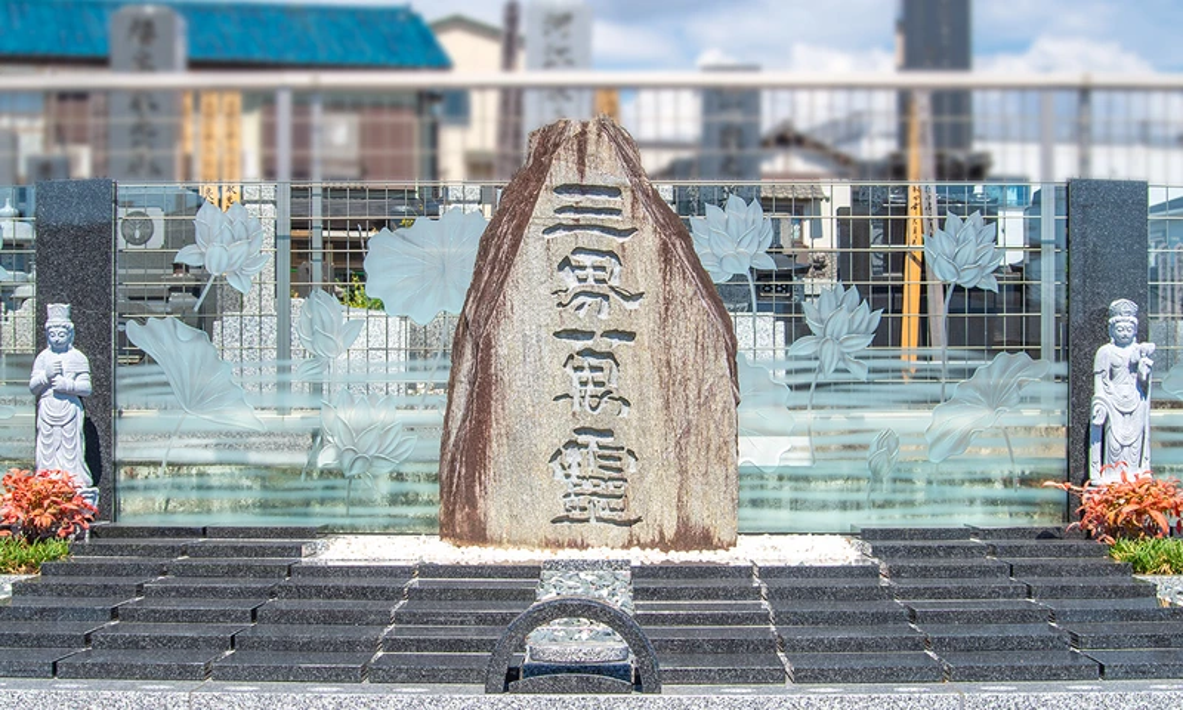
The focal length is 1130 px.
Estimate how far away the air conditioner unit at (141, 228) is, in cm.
742.2
